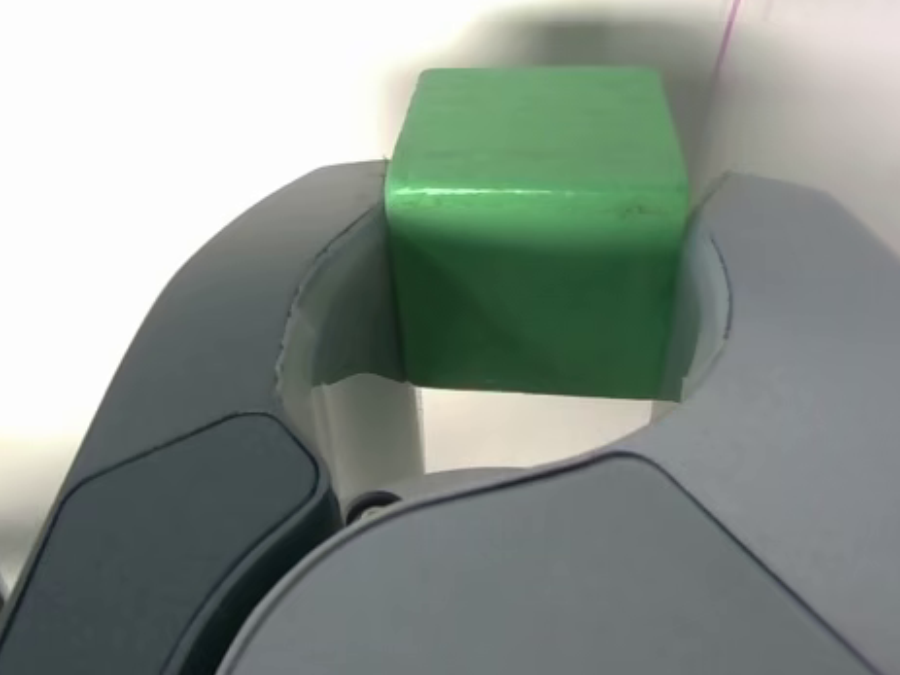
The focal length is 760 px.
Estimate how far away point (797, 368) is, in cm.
6.8
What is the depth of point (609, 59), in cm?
17.7
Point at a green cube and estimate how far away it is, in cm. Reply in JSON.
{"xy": [539, 230], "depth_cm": 9.9}
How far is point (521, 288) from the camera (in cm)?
10.5
